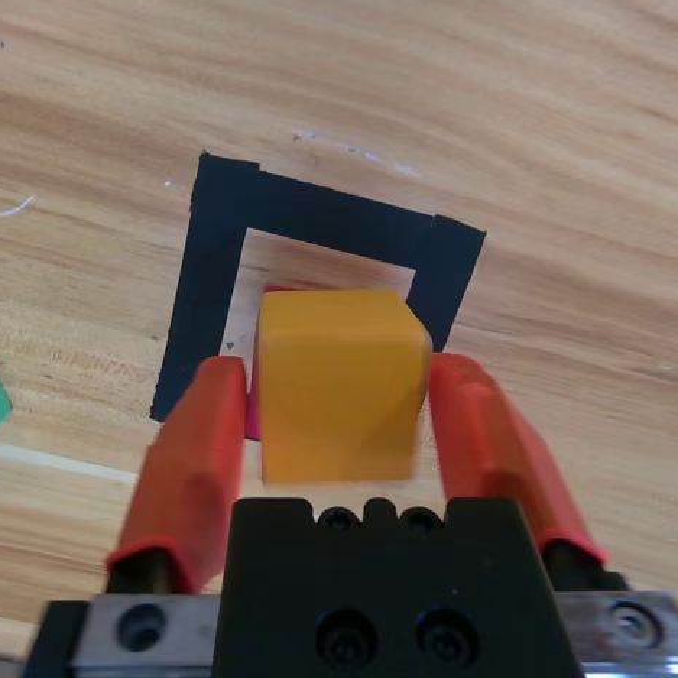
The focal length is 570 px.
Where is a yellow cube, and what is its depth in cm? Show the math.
Position in the image: (341, 353)
Endpoints: (259, 386), (425, 386)
Size in pixels = 425 − 259 = 166 px
Physical size ≈ 3.8 cm
Distance = focal length × physical size ÷ size in pixels = 570 × 3.8 ÷ 166 = 13.0 cm
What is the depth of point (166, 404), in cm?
22.2
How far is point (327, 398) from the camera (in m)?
0.131
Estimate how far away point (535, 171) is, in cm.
19.4
